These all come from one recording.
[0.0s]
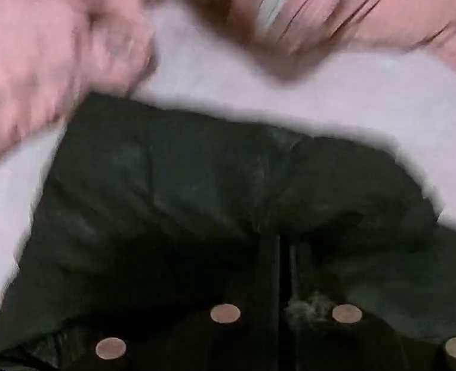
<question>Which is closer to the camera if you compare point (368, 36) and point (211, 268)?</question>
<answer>point (211, 268)</answer>
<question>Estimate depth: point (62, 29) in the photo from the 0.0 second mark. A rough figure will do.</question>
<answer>8 in</answer>
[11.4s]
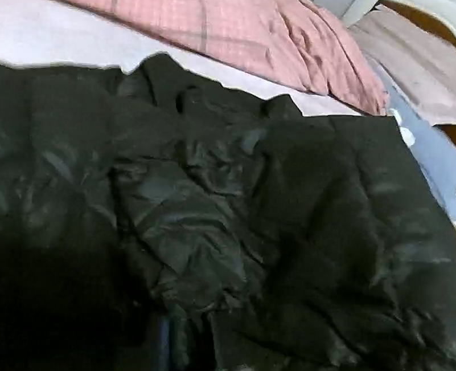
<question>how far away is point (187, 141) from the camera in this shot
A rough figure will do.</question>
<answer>7 in</answer>
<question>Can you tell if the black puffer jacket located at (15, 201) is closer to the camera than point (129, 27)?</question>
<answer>yes</answer>
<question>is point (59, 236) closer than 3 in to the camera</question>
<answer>no</answer>
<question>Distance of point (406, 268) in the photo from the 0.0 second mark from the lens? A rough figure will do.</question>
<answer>6 in</answer>
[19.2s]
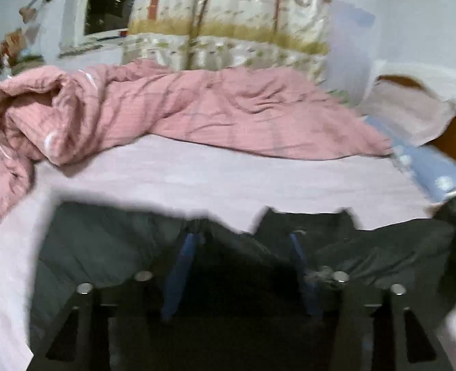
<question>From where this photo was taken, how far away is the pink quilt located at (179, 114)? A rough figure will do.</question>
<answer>22 in</answer>
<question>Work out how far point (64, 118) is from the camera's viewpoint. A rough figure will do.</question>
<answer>12 in</answer>
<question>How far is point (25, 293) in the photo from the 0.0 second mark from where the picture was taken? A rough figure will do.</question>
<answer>5 in</answer>
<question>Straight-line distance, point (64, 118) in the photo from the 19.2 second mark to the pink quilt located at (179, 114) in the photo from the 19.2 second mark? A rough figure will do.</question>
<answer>13 in</answer>
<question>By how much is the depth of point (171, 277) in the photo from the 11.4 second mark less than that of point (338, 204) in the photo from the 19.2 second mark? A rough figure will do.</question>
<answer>10 in</answer>
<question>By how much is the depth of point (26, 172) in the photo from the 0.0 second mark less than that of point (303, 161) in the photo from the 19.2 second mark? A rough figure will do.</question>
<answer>13 in</answer>
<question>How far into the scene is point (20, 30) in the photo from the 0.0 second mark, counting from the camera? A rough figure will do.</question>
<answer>8 in</answer>
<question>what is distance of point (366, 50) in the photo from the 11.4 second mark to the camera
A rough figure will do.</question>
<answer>37 in</answer>
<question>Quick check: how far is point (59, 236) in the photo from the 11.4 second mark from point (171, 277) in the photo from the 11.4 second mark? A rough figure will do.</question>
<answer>2 in</answer>
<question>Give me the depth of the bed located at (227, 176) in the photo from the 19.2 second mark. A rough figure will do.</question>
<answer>17 in</answer>
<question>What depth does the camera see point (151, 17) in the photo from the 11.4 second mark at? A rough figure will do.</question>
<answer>15 in</answer>
